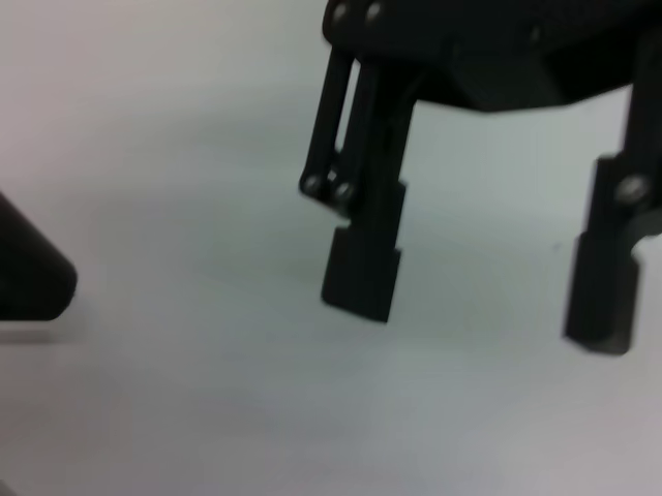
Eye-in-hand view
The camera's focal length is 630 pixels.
real distance pixel x=192, y=39 to pixel x=371, y=194:
28.8 cm
real distance pixel x=479, y=185 to pixel x=564, y=188:
3.9 cm
real distance pixel x=177, y=315 to pixel x=168, y=50:
19.3 cm
